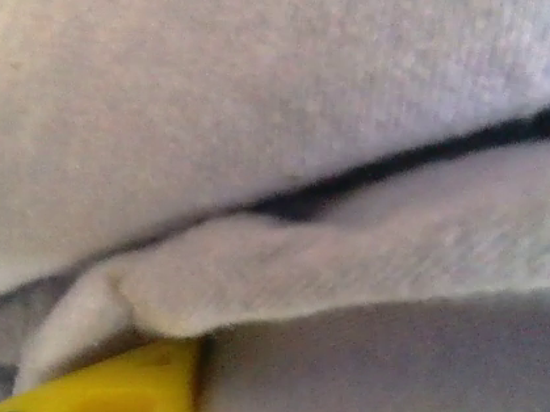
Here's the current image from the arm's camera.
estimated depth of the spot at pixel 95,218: 7.4 centimetres
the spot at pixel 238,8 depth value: 6.2 centimetres
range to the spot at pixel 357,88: 6.4 centimetres
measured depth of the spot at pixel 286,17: 6.2 centimetres
